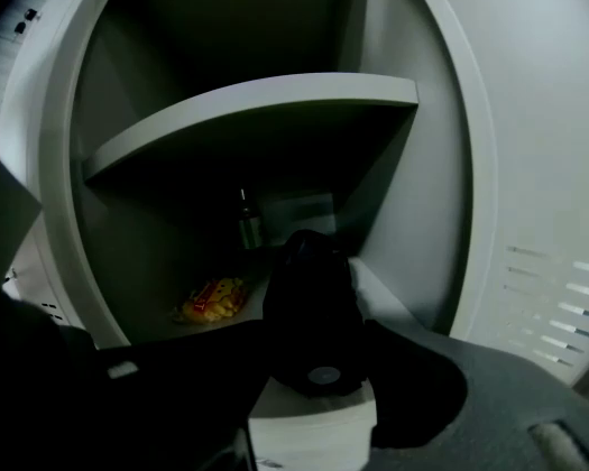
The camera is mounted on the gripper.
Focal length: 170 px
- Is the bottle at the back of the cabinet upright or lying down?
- standing upright
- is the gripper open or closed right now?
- can't tell for sure, too dark
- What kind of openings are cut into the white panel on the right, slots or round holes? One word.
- slots
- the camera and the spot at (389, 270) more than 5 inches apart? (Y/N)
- Y
